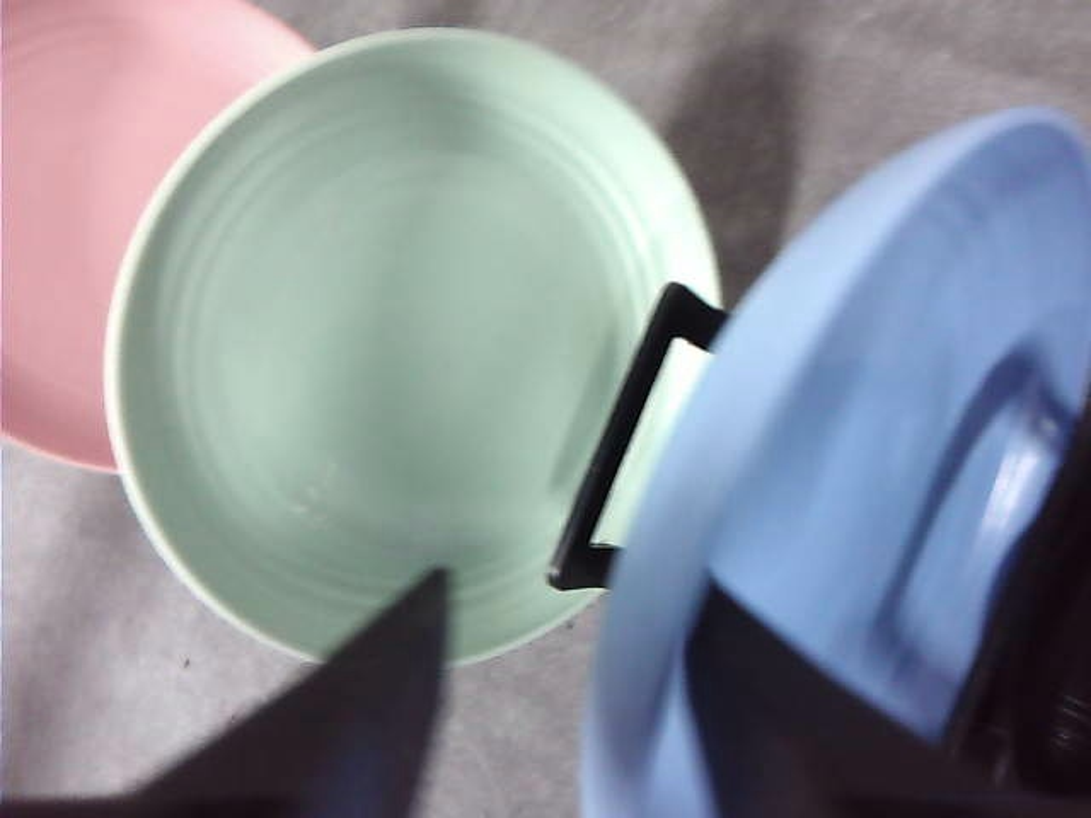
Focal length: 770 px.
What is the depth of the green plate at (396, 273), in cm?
22.6
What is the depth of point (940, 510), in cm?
21.9
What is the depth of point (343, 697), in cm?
8.3
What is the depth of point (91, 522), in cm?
46.5
